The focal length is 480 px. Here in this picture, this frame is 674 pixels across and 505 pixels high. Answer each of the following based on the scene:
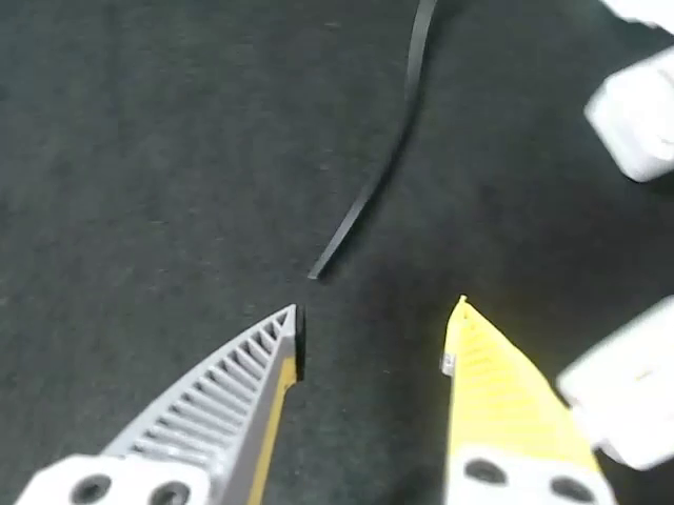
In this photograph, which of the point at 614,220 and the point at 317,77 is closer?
the point at 614,220

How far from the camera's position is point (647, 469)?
14.3 centimetres

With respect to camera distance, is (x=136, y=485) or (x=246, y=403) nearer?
(x=136, y=485)

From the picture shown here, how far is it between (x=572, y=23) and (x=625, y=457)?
146mm

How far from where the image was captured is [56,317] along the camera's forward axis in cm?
17.9

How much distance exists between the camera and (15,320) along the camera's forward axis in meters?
0.181

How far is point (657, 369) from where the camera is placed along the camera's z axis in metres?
0.135

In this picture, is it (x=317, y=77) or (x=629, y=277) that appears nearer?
(x=629, y=277)

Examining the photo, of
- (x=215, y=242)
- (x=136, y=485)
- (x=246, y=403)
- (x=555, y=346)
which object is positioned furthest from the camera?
(x=215, y=242)

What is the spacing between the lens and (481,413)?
0.303 ft

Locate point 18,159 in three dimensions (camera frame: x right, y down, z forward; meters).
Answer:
(-0.125, -0.035, 0.195)

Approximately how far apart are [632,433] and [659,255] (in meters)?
0.059

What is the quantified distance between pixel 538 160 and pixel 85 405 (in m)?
0.181

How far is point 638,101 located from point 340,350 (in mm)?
121

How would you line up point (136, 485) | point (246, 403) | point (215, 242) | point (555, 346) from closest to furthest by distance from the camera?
1. point (136, 485)
2. point (246, 403)
3. point (555, 346)
4. point (215, 242)

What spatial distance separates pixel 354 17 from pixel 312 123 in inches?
1.83

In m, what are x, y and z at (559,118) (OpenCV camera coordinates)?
(0.082, -0.045, 0.169)

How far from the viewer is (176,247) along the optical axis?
0.583 feet

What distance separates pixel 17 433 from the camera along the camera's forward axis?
17.2 centimetres

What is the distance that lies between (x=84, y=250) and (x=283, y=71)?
0.103m

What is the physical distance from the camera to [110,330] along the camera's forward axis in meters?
0.175

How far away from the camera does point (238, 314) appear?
17.0cm

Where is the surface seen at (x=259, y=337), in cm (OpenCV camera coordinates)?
(-1.6, 2.2, 11.4)
